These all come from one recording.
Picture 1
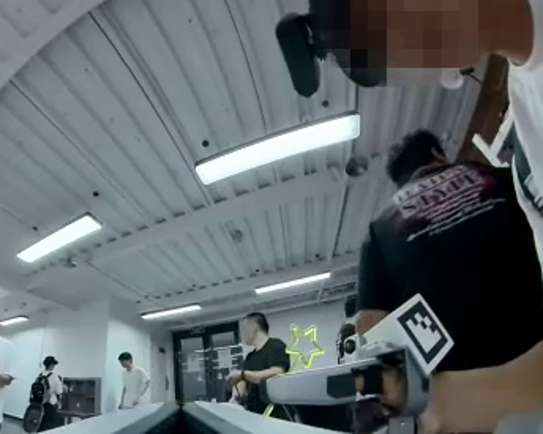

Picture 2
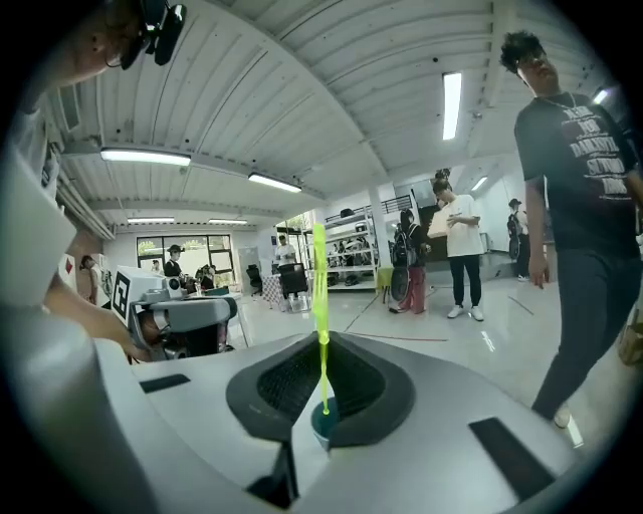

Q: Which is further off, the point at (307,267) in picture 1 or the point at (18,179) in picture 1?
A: the point at (307,267) in picture 1
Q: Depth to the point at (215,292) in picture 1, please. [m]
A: 4.06 m
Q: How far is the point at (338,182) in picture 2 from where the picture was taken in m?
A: 3.73 m
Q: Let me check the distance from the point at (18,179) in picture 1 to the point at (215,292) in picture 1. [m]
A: 3.46 m
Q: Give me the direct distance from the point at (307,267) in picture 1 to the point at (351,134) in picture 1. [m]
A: 2.76 m
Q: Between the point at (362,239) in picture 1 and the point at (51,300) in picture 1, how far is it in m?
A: 5.44 m
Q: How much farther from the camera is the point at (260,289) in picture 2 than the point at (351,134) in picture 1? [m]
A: 3.32 m
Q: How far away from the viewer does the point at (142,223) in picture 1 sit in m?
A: 2.49 m
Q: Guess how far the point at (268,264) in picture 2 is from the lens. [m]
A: 6.30 m
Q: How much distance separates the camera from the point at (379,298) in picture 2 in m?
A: 3.11 m
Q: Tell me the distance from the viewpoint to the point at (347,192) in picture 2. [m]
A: 3.97 m
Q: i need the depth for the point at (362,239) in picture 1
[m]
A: 4.10 m
